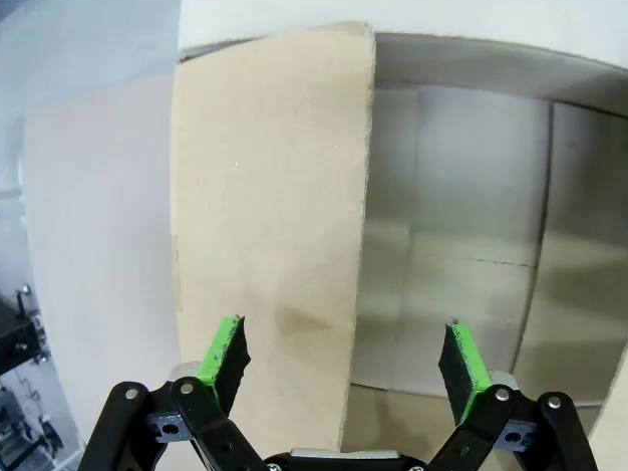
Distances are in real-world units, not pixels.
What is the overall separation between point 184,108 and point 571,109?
24.9 cm

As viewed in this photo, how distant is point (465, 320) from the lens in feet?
0.835

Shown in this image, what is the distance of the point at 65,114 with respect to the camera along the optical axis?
1.141 feet

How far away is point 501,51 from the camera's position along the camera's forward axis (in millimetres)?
128

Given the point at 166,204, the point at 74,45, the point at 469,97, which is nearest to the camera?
the point at 469,97

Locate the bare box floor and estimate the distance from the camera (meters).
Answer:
(466,264), 0.248 meters

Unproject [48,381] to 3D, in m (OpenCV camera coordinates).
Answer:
(-1.860, 1.011, 1.912)

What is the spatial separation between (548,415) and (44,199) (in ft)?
1.737

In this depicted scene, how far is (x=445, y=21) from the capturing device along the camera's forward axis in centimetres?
12.2

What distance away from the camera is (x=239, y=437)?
0.077m

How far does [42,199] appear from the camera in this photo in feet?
1.264

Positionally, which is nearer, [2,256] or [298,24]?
[298,24]

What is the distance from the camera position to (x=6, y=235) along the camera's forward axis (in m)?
1.791

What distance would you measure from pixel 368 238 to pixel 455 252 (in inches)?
2.58

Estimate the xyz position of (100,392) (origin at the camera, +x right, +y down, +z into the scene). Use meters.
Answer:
(-0.304, 0.222, 0.422)

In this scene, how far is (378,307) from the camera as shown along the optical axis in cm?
27.6

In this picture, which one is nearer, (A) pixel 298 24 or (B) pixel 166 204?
(A) pixel 298 24
